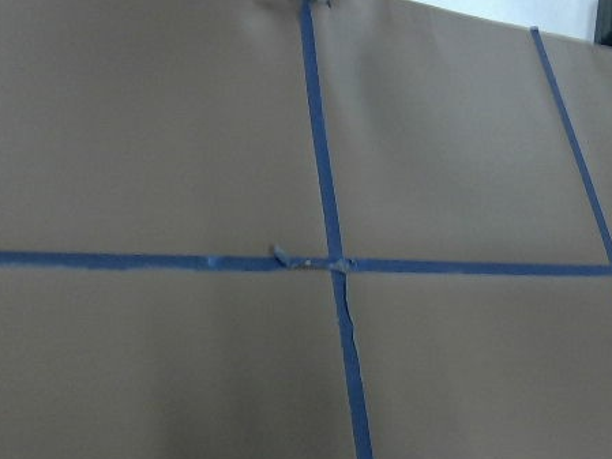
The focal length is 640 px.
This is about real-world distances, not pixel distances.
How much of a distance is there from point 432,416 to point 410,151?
181 millimetres

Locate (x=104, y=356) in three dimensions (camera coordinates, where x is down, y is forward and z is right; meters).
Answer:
(0.063, 0.320, -0.099)

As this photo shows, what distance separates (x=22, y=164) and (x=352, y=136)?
0.657 feet

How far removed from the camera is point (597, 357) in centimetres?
43.3

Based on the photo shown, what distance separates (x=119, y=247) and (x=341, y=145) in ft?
0.524

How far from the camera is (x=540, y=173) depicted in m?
0.484

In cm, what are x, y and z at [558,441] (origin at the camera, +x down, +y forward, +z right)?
(13.7, 39.4, 16.2)

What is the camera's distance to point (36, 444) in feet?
0.968

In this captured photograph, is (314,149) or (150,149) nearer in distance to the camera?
(150,149)

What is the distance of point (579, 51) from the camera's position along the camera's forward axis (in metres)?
0.566

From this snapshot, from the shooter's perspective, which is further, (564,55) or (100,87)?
(564,55)

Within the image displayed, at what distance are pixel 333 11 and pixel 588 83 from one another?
0.798ft

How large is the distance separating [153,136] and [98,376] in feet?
0.460

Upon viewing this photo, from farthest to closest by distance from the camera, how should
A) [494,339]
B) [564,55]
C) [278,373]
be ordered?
1. [564,55]
2. [494,339]
3. [278,373]

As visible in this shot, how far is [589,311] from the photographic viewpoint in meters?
0.447

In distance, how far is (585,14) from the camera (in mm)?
744

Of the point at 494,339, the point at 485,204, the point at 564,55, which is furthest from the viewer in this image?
the point at 564,55

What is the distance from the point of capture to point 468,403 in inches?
15.01

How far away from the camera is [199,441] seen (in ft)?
1.047

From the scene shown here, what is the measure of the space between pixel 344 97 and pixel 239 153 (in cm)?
9.4

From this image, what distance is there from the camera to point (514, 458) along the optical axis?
1.240ft

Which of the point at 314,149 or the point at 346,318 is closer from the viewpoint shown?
the point at 346,318

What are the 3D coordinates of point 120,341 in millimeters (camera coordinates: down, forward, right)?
(56, 326, -93)
